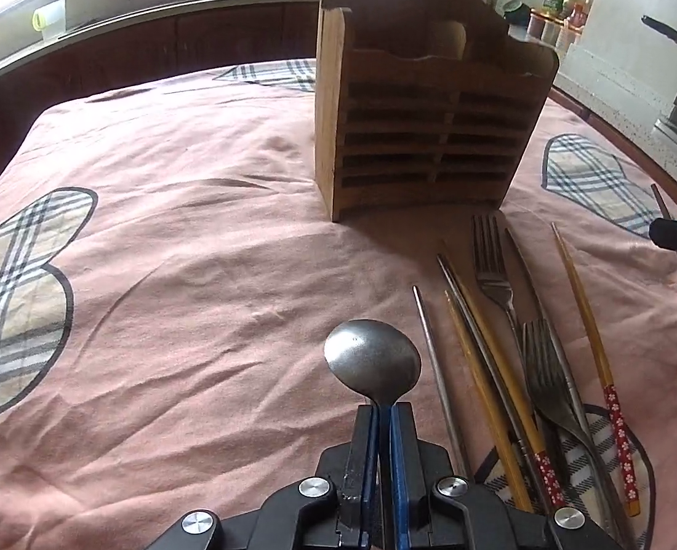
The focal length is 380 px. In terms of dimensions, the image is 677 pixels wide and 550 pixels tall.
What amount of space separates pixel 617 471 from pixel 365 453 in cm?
16.0

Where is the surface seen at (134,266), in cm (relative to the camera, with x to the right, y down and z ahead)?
(-12.5, -0.8, 21.0)

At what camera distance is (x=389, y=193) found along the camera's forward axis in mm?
249

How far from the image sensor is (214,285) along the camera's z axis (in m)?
0.204

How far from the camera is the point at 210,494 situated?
0.128m

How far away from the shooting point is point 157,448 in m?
0.138

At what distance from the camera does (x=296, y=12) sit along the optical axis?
1.035m

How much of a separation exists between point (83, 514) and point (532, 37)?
1321mm

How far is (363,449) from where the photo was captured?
0.087 meters

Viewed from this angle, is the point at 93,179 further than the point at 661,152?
No

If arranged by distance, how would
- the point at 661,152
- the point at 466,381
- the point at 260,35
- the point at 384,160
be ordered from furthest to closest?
1. the point at 260,35
2. the point at 661,152
3. the point at 384,160
4. the point at 466,381

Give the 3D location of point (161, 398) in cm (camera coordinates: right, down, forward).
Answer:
(-8.3, 5.4, 15.5)

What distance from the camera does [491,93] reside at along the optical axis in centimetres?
20.4

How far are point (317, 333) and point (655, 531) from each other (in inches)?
8.60

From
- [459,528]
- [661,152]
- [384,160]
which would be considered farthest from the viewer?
[661,152]

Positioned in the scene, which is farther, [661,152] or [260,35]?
[260,35]

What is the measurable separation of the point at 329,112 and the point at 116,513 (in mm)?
234

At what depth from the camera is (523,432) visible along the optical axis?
152 mm

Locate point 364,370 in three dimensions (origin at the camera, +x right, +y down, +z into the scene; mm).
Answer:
(8, 31, 120)

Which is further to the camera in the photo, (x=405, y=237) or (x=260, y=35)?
(x=260, y=35)

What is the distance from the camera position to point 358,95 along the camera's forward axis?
0.192 metres

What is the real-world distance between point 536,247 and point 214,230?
0.226 meters

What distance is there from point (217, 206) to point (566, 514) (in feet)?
0.841
